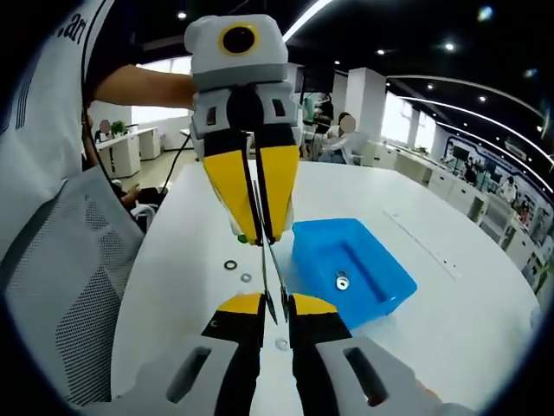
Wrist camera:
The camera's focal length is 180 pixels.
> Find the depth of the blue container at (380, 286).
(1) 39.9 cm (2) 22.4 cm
(2) 22.4 cm
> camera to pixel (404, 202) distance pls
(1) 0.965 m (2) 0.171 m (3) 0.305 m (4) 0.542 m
(4) 0.542 m
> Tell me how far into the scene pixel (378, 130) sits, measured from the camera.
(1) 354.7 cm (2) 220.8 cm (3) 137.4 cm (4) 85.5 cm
(1) 354.7 cm
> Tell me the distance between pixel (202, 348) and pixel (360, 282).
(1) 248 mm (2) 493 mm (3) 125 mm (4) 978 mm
(1) 248 mm
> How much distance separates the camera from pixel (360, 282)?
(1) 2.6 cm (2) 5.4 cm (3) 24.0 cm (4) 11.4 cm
(3) 24.0 cm
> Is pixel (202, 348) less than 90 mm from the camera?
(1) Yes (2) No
(1) Yes
